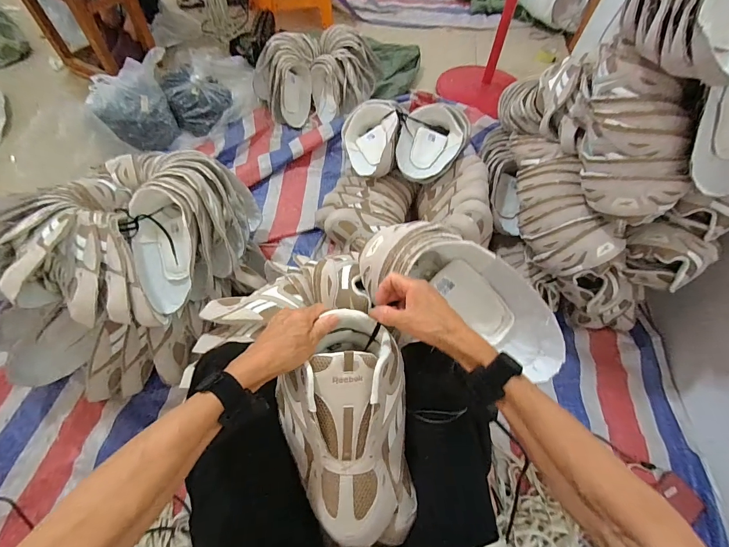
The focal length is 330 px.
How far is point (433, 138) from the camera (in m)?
0.884
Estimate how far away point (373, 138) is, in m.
0.885
